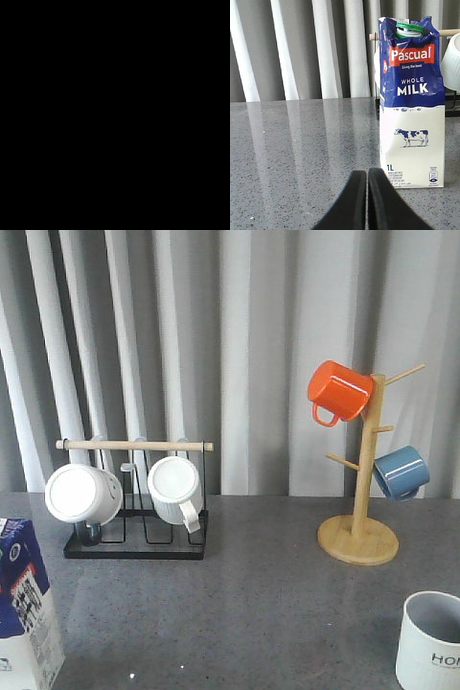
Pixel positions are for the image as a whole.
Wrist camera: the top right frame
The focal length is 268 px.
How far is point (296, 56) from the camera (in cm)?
74.7
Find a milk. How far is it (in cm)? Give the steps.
Position in the image: (412, 104)
Opposite edges: (408, 22), (414, 188)
Size in the image = √((414 - 408)² + (188 - 22)²) = 166 px
Real size ≈ 19.1 cm
Depth = focal length · real size / size in the image = 268 · 19.1 / 166 = 30.8 cm
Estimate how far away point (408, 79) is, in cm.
28.5
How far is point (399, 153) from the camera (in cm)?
31.4
